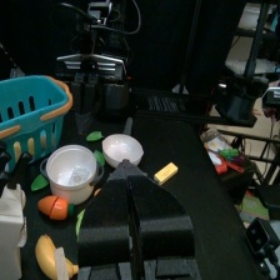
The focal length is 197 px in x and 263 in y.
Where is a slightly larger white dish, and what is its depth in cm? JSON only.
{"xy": [72, 170], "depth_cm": 48.1}
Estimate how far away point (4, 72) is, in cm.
76.0
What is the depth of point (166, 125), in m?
0.698
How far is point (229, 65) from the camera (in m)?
1.058
